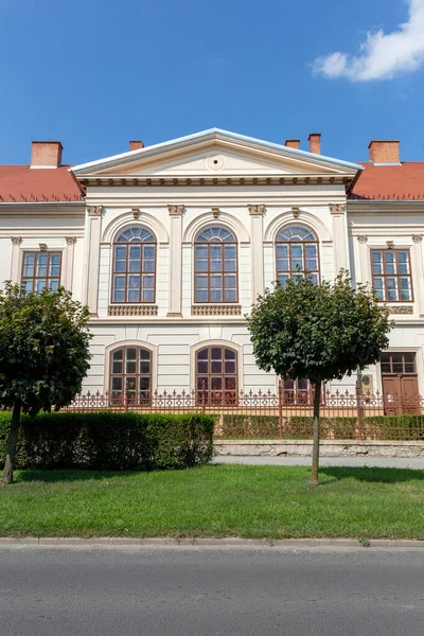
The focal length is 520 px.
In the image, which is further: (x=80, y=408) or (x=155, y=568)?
(x=80, y=408)

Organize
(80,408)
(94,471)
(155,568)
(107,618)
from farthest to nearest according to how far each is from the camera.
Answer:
1. (80,408)
2. (94,471)
3. (155,568)
4. (107,618)

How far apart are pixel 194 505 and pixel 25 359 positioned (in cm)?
461

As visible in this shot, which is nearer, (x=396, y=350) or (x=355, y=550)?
(x=355, y=550)

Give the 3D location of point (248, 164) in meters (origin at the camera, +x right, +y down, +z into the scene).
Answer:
(1.64, -6.87, 23.25)

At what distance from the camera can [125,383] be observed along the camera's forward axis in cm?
2162

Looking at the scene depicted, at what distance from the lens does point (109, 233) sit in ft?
75.9

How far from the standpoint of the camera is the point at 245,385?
21328 millimetres

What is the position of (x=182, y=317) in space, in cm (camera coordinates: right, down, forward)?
(-124, -2, 2212)

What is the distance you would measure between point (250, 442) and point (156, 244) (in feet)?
38.0

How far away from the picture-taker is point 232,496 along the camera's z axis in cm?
901

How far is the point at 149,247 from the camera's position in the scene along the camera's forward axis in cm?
2314

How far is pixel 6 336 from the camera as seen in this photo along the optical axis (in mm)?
10305

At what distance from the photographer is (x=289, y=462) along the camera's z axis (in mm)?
13547

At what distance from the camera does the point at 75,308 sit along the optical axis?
11.4 meters

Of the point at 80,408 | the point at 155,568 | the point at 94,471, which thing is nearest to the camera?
the point at 155,568

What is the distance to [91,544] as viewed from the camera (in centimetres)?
689

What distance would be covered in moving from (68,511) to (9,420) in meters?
4.64

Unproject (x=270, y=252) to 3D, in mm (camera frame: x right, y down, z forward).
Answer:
(2601, -2882, 22922)

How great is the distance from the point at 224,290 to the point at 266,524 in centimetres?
1580

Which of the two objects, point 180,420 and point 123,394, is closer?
point 180,420

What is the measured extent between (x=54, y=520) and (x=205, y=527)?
217cm

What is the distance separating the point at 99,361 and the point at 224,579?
16827 millimetres
